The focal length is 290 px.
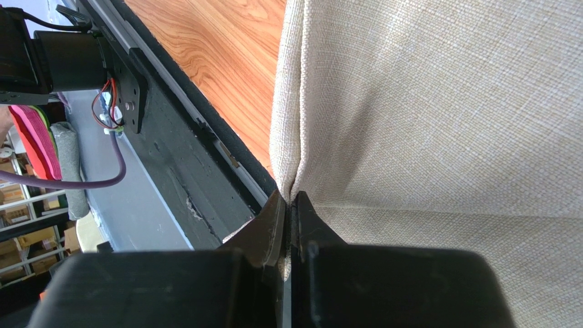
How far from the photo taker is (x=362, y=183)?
0.479 ft

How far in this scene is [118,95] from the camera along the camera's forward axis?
34.3 cm

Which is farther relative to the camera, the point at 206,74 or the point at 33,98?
the point at 33,98

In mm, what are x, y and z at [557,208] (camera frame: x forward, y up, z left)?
(96, -15, -89)

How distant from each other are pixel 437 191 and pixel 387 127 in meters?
0.034

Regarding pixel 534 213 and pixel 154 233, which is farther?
pixel 154 233

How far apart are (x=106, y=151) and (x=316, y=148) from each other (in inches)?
18.21

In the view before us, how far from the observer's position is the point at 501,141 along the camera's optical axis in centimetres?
10.3

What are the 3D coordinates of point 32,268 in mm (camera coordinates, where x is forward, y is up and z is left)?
(4134, -1492, 3628)

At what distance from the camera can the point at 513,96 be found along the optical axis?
0.098 m

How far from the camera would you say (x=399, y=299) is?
1.20 inches

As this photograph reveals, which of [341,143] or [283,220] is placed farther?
[341,143]

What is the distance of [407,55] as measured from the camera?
0.387 ft

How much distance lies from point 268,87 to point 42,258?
5553 millimetres

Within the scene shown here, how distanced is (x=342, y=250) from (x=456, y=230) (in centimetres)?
11.0

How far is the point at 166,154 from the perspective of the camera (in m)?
0.301

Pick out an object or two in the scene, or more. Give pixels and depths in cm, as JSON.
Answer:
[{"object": "cloth", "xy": [438, 123], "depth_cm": 11.7}, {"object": "black rail", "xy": [178, 157], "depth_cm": 28.7}]

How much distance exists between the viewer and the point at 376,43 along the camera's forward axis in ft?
0.407
